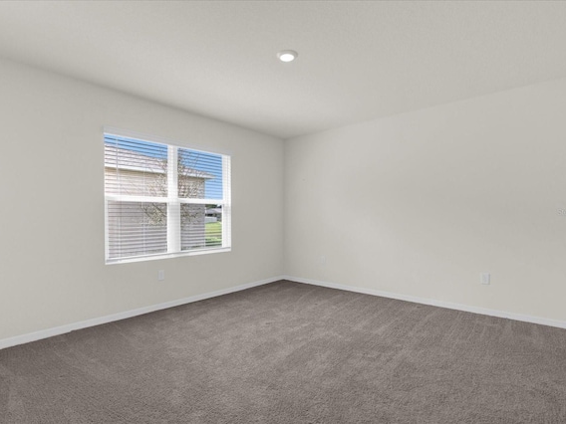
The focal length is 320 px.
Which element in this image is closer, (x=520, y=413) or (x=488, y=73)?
(x=520, y=413)

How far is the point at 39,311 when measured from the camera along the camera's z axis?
9.64 ft

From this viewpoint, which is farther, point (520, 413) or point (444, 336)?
point (444, 336)

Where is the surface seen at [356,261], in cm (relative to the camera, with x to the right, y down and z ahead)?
(111, 75, 488)

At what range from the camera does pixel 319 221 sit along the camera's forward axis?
5316mm

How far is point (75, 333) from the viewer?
3.06 meters

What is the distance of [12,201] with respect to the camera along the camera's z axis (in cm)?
281

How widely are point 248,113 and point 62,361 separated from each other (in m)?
3.40

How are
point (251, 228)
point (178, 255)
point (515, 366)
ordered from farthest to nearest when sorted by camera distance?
point (251, 228) → point (178, 255) → point (515, 366)

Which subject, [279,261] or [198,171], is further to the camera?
[279,261]

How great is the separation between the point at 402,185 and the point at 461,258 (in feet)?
3.90

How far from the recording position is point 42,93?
9.77 feet

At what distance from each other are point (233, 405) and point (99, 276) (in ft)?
7.31

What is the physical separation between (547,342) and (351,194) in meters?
2.82

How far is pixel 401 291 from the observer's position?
14.6 ft

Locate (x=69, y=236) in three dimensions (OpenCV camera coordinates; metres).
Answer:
(-2.14, 0.25, 3.15)

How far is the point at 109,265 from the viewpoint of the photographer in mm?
3441

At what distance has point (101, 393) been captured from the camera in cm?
206

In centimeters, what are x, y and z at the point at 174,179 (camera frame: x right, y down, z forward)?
(-140, -42, 409)

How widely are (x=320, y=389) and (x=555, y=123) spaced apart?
3.57m

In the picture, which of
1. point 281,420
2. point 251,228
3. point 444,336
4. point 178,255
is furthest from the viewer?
point 251,228

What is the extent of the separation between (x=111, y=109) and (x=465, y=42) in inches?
137

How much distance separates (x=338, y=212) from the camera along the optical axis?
16.7 feet
